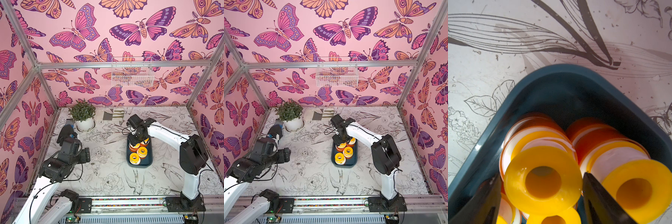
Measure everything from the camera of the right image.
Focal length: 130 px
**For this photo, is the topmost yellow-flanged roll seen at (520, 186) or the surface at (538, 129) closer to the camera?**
the topmost yellow-flanged roll seen at (520, 186)

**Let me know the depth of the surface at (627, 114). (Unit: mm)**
roughly 120 mm

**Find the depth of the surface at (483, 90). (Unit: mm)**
roughly 144 mm

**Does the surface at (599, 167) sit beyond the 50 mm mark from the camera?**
yes

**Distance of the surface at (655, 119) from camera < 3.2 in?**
no

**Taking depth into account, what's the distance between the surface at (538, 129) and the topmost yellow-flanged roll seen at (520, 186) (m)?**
roughly 0.042 m

